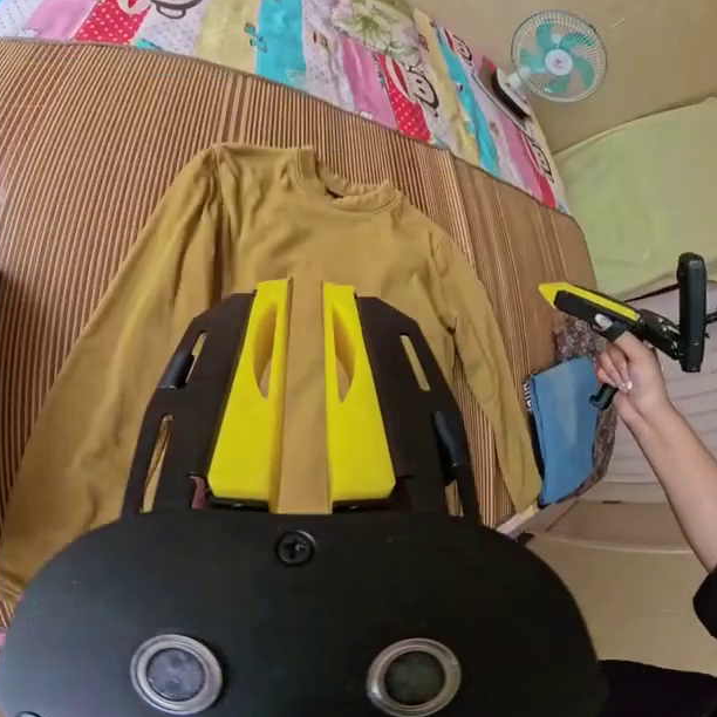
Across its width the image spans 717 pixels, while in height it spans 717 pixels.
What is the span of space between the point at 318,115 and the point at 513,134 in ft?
2.821

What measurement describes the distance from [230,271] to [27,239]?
25.7 cm

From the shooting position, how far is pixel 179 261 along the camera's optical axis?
33.5 cm

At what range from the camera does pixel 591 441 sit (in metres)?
0.773

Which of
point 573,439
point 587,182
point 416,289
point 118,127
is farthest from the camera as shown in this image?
point 587,182

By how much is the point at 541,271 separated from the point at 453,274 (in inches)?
16.47

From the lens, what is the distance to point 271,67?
1.410 ft

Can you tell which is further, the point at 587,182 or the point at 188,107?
the point at 587,182

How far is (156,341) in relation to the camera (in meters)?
0.317

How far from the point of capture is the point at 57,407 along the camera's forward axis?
0.839 feet

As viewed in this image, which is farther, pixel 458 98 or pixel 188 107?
pixel 458 98

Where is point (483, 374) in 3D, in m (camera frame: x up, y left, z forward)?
(-0.035, -0.231, 0.599)

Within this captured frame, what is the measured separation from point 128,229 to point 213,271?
11.9cm

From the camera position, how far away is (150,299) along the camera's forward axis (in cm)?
31.6

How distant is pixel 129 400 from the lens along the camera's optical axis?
296 mm

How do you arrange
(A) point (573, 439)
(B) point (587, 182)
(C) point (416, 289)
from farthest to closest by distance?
(B) point (587, 182) → (A) point (573, 439) → (C) point (416, 289)

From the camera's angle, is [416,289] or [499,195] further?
[499,195]

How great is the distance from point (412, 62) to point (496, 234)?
0.554 m

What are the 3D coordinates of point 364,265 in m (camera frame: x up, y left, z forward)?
(0.138, -0.011, 0.483)

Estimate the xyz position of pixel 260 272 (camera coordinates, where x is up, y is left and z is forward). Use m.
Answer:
(0.105, 0.121, 0.386)

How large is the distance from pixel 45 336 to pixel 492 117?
1283 millimetres

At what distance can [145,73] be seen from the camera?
295 mm

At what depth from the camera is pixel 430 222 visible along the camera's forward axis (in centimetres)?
58.2
